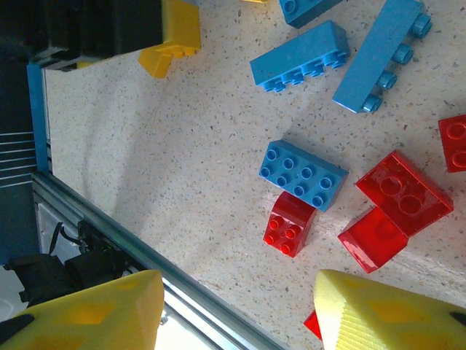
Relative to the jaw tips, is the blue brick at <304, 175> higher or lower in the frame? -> higher
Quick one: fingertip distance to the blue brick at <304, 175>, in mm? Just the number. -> 140
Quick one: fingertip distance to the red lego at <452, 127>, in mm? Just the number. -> 153
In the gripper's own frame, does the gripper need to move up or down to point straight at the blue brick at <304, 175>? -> down
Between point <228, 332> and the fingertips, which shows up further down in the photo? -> point <228, 332>
